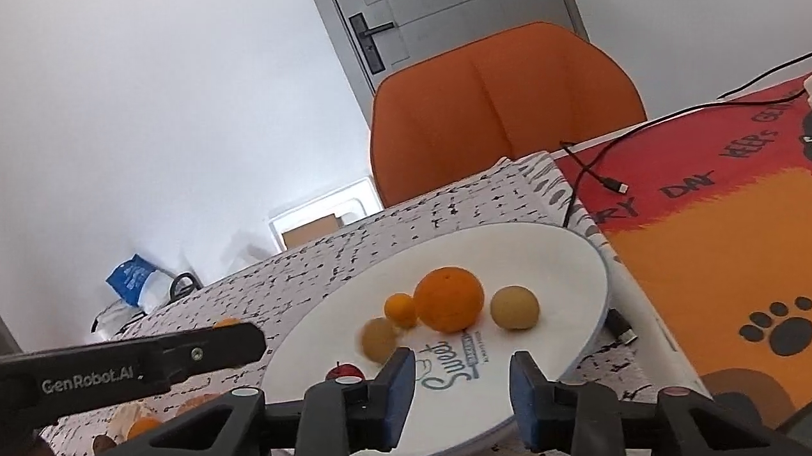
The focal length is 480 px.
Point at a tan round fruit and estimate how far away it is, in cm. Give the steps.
Pixel: (513, 307)
Endpoints: (490, 308), (539, 308)
Apparent size = 539 − 490 = 49 px
Real size ≈ 2.8 cm
Distance = focal length × real size ÷ apparent size = 480 × 2.8 ÷ 49 = 27.4 cm
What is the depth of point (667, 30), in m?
1.029
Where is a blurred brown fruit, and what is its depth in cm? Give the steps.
Pixel: (378, 337)
Endpoints: (364, 357), (390, 322)
Apparent size = √((390 − 364)² + (357 − 322)²) = 44 px
Real size ≈ 2.8 cm
Distance = focal length × real size ÷ apparent size = 480 × 2.8 ÷ 44 = 30.5 cm
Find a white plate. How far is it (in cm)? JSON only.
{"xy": [548, 271], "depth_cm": 28.0}
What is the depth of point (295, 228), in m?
1.818
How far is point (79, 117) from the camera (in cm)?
157.5
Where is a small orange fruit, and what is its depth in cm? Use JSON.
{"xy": [401, 309], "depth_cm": 30.9}
